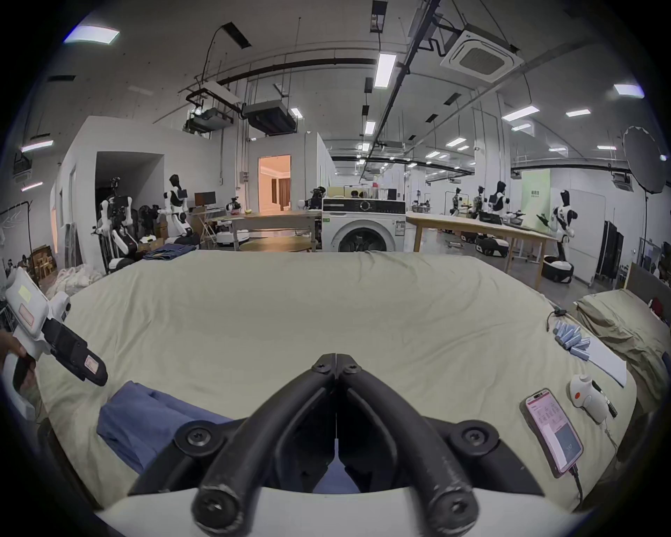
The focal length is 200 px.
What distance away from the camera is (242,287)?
1.857 ft

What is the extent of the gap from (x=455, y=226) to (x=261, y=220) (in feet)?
4.870

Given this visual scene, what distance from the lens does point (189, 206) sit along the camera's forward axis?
426.1 cm

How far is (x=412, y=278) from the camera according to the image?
0.639 meters

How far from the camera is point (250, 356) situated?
301mm

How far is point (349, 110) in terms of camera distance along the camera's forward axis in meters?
6.423

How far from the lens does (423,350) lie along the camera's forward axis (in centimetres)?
32.1

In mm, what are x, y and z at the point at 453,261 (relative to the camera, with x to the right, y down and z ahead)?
(563, -35, 846)

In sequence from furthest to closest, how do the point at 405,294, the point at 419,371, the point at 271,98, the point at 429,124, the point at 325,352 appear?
1. the point at 429,124
2. the point at 271,98
3. the point at 405,294
4. the point at 325,352
5. the point at 419,371

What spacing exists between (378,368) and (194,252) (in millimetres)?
1166

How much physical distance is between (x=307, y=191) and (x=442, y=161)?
217.91 inches

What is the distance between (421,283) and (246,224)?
57.50 inches

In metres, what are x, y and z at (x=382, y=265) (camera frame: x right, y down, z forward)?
(0.187, -0.014, 0.776)

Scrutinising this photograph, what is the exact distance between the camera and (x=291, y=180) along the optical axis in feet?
19.200

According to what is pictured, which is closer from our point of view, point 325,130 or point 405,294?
point 405,294

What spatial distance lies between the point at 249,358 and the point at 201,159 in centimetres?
645.0

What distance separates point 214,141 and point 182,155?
4.849 ft

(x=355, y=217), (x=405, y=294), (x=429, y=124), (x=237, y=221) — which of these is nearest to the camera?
(x=405, y=294)

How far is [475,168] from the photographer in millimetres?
4902

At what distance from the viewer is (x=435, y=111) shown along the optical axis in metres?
5.988

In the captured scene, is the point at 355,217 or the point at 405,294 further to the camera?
the point at 355,217

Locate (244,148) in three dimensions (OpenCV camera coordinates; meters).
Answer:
(-2.946, -3.884, 5.256)

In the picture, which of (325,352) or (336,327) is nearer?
(325,352)
